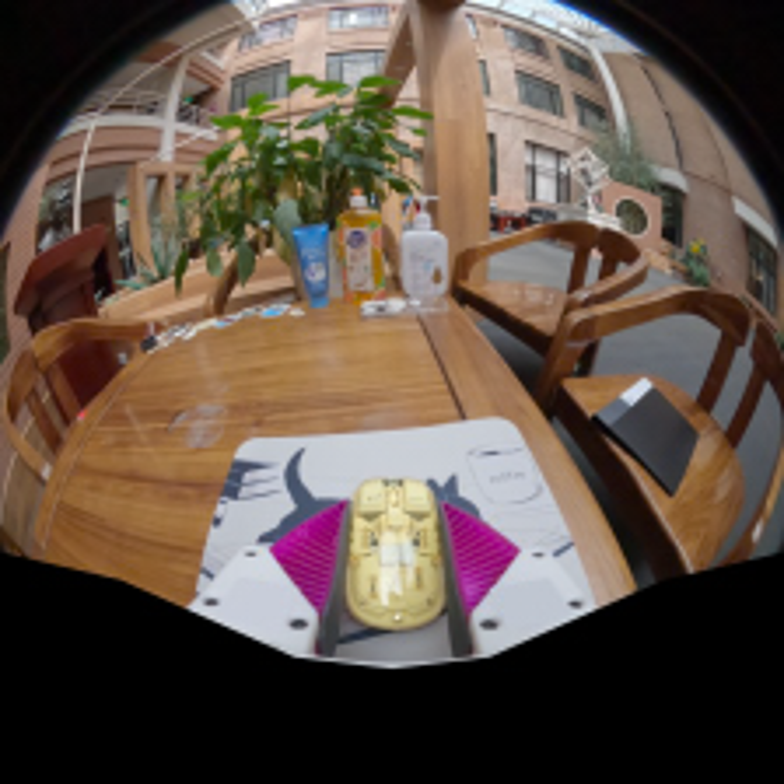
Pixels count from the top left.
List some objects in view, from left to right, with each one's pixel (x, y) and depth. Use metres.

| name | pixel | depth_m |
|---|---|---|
| wooden armchair | [253, 292] | 1.410 |
| blue squeeze tube | [313, 239] | 0.496 |
| orange soap bottle | [362, 260] | 0.512 |
| white pump bottle | [425, 250] | 0.513 |
| white printed placemat | [488, 470] | 0.226 |
| wooden armchair | [533, 316] | 0.886 |

